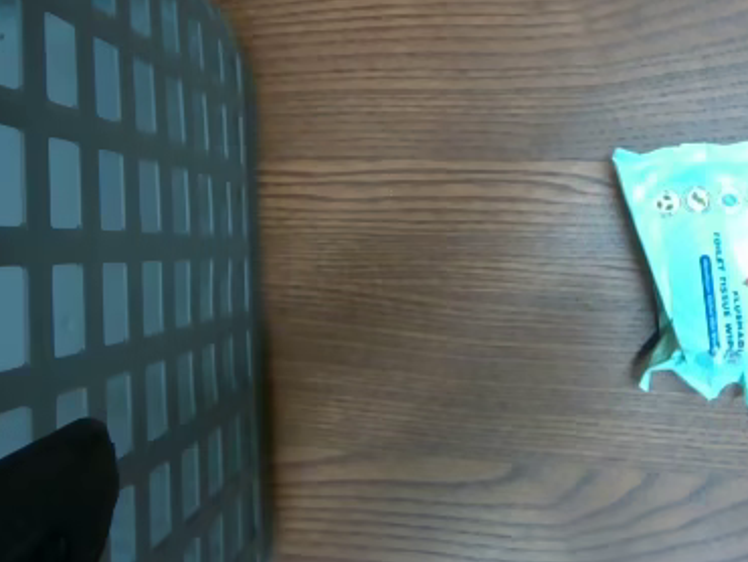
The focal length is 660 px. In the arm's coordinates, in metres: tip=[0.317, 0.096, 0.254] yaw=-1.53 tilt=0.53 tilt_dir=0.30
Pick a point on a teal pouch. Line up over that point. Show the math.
Teal pouch: at (700, 189)
Going straight down, the gripper lands at: (519, 316)
Offset right in the picture ≈ 0.088 m
Offset up in the picture ≈ 0.064 m
Picture right, in the arm's axes = (cos(yaw), sin(yaw)) = (cos(-1.53), sin(-1.53)) = (0.041, -0.999)
Picture up, in the arm's axes = (-sin(yaw), cos(yaw)) = (0.999, 0.041)
Move = offset right · picture right + offset up · picture up = 0.088 · (0.041, -0.999) + 0.064 · (0.999, 0.041) = (0.068, -0.085) m
Goal = tip + move = (0.317, 0.096) + (0.068, -0.085) = (0.385, 0.011) m
Length of the move = √(0.068² + (-0.085)²) = 0.109 m
Lined up to begin with (within 0.02 m)? 0.109 ≥ 0.02, so no
